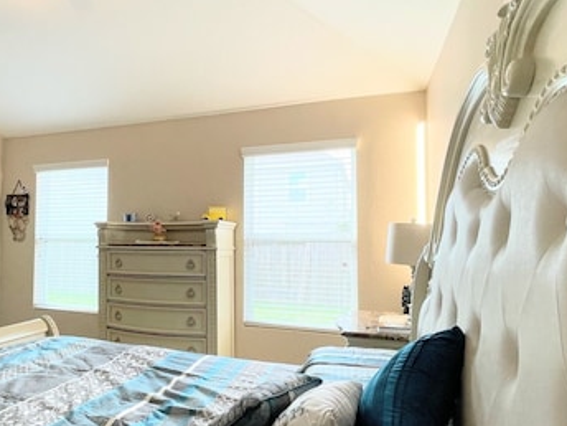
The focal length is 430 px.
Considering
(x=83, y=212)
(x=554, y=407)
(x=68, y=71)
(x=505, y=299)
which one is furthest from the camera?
(x=83, y=212)

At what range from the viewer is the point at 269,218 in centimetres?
371

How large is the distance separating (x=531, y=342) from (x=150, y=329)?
305cm

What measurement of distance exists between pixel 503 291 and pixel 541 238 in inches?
6.8

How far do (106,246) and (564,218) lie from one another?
3.36 meters

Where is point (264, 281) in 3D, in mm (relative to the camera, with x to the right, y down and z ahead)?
(-199, 586, 3694)

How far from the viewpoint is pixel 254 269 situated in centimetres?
370

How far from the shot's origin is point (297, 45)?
3.18m

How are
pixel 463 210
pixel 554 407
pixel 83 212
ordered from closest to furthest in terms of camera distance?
pixel 554 407, pixel 463 210, pixel 83 212

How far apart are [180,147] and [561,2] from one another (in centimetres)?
330

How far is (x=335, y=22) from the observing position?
2955mm

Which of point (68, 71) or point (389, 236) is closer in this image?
point (389, 236)

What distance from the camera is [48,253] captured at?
13.7 ft

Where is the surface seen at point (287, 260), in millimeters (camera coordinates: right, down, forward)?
(-8, 396, 3667)

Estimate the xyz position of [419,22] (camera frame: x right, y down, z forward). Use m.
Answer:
(0.69, -1.02, 2.55)

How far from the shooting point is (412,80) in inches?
133

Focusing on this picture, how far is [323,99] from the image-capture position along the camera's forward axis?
3639 mm

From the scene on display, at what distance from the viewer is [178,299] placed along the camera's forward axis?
3.33m

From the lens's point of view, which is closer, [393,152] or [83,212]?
[393,152]

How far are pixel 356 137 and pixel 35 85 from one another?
2.87 metres

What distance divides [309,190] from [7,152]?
11.0 feet

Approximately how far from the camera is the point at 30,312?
164 inches

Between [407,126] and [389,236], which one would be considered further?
[407,126]
